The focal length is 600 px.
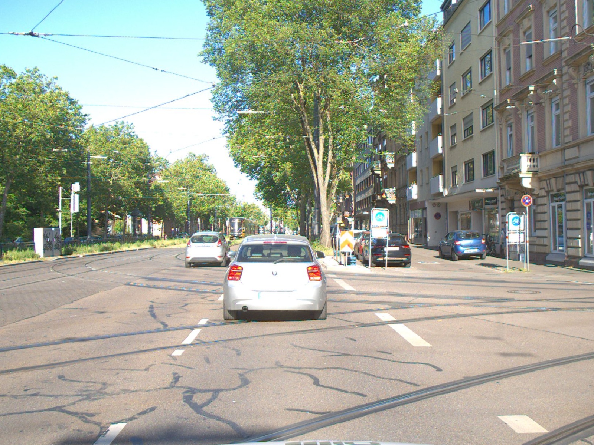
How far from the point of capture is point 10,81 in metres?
54.8

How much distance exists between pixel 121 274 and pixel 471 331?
1484 centimetres

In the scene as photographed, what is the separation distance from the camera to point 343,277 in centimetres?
1880

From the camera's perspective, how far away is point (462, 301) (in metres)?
12.6

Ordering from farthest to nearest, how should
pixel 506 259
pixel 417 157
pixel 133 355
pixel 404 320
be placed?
pixel 417 157, pixel 506 259, pixel 404 320, pixel 133 355

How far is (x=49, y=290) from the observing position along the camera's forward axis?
15344 mm

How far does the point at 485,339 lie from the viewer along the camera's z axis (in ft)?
27.2

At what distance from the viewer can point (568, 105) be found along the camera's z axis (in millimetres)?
24030

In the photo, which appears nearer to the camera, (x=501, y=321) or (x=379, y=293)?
(x=501, y=321)

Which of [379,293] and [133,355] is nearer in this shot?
[133,355]

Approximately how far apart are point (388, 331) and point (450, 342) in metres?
1.11

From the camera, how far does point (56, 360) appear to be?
280 inches

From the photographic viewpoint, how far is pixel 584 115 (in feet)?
75.1

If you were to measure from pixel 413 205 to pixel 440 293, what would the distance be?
4243 centimetres

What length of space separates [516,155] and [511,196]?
387 cm

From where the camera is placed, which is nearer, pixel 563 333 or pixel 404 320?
pixel 563 333

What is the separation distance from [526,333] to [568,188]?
1765 centimetres

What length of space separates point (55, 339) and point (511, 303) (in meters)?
8.62

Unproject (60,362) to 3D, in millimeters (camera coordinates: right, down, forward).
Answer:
(-2742, 1555, 6988)

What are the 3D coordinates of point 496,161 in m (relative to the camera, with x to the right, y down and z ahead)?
(11.08, -3.21, 33.17)

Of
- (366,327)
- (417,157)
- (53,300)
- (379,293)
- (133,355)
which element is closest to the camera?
(133,355)

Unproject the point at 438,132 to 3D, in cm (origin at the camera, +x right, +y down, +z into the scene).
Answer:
(1140, -691, 4823)

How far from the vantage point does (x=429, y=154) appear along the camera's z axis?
49.1 meters
